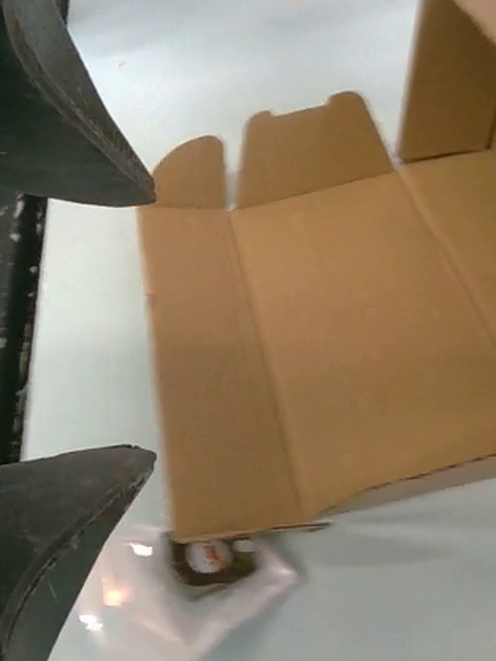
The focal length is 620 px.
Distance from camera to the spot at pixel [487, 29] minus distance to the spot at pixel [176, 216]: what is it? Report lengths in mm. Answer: -83 millimetres
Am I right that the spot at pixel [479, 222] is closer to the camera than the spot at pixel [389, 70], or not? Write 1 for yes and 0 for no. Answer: 1
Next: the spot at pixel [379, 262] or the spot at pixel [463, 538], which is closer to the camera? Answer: The spot at pixel [463, 538]
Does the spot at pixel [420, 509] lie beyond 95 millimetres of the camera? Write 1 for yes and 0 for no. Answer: 1
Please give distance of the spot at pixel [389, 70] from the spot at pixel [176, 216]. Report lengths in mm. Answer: 180 millimetres
